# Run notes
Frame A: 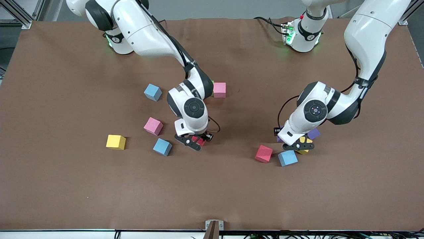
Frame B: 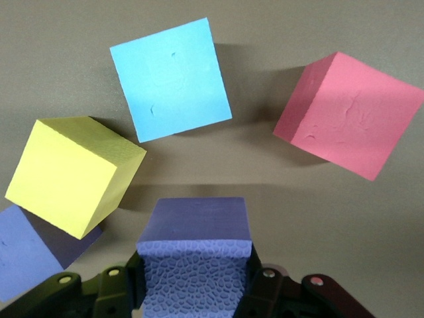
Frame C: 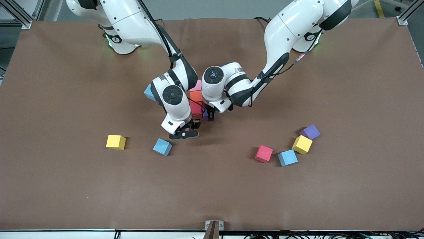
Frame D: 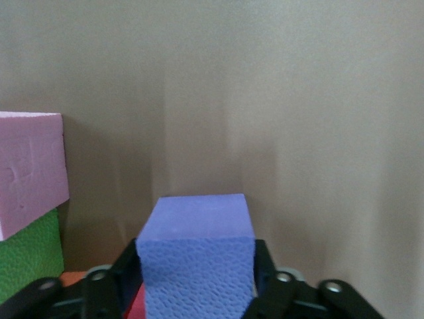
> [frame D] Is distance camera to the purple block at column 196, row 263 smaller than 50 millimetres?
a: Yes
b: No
b
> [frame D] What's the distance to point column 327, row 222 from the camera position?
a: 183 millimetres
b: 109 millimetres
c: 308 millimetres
a
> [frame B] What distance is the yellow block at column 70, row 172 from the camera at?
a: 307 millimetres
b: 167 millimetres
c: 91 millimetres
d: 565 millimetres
b
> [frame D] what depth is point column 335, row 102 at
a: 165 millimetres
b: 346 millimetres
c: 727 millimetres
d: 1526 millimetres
a
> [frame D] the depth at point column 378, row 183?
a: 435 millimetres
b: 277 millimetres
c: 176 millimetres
c
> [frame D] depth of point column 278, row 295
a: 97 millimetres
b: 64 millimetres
a
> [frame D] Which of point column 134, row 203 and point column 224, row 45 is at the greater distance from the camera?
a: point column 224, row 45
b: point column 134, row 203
b
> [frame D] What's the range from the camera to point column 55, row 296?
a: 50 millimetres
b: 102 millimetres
b
